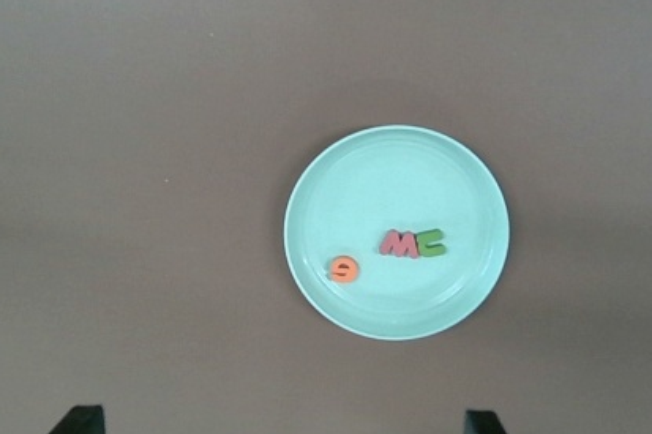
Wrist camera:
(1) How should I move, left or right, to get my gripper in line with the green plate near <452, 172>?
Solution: right
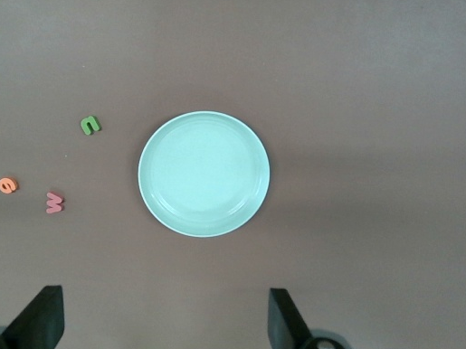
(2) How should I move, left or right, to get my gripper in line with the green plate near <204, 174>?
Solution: right
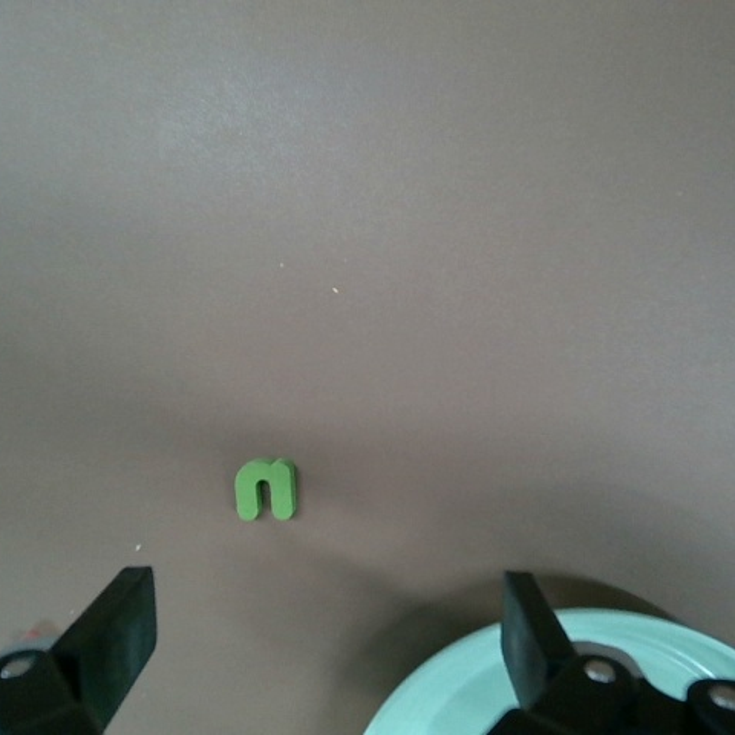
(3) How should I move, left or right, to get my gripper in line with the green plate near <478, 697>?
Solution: right
